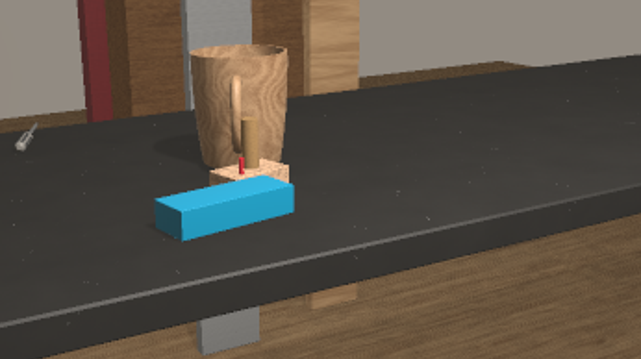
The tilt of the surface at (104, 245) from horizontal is 0 deg.
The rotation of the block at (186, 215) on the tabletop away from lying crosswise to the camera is 40 deg.
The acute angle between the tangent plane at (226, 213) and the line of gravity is 0 deg.
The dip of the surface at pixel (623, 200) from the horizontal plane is 90 deg.
